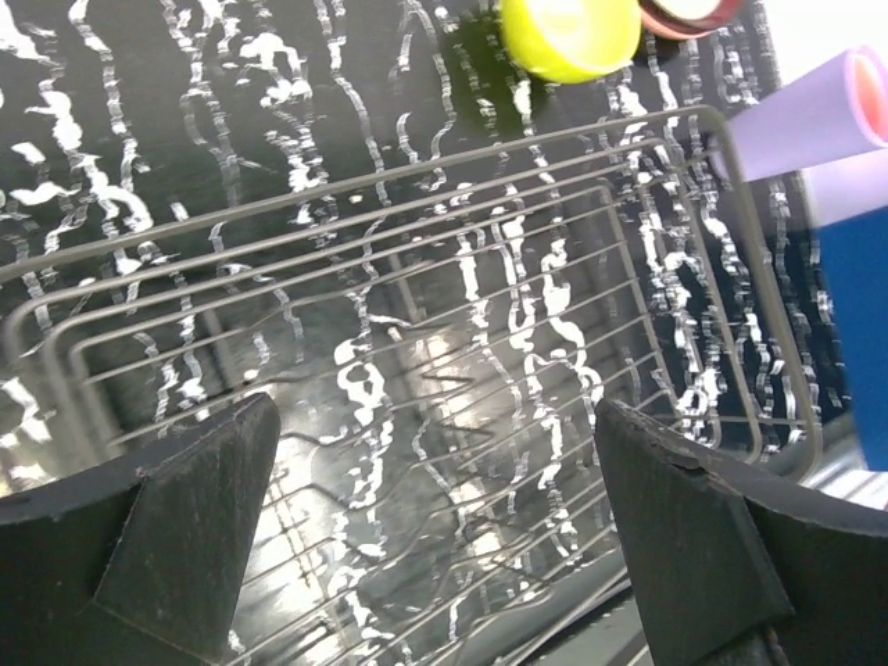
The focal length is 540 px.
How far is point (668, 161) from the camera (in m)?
0.494
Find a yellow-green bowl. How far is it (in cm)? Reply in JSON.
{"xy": [590, 38], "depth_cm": 40.9}
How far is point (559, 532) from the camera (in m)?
0.393
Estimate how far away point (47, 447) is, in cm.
25.1
